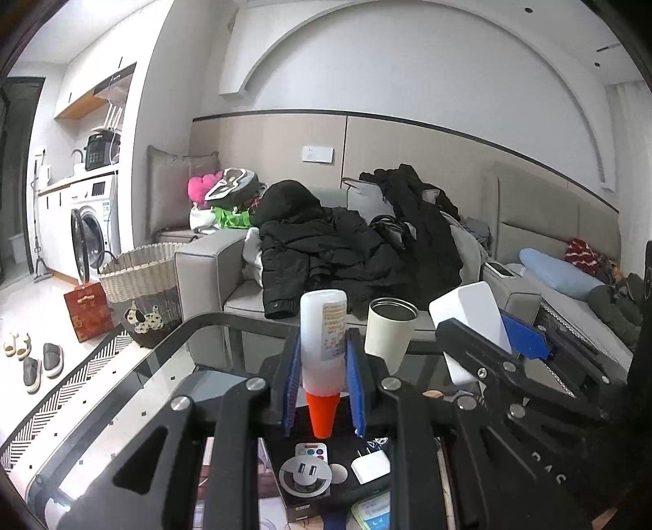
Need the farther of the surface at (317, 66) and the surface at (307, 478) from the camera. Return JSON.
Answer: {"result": "surface at (317, 66)"}
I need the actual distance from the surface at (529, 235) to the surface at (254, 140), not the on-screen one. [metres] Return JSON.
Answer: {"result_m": 1.739}
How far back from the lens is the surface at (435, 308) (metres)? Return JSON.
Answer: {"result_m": 0.132}
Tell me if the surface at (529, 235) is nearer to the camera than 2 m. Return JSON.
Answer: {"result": true}
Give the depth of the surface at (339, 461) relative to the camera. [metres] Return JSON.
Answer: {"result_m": 0.241}
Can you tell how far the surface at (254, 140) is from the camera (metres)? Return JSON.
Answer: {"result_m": 1.319}
